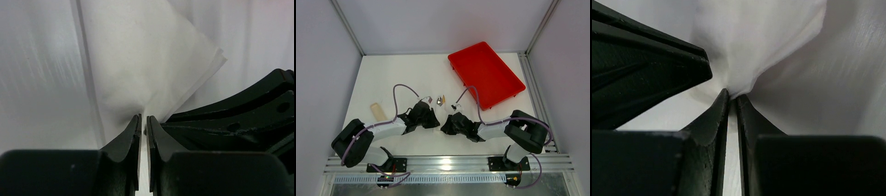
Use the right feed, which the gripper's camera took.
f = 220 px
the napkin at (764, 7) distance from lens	124 mm
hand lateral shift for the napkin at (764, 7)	right: 18 mm
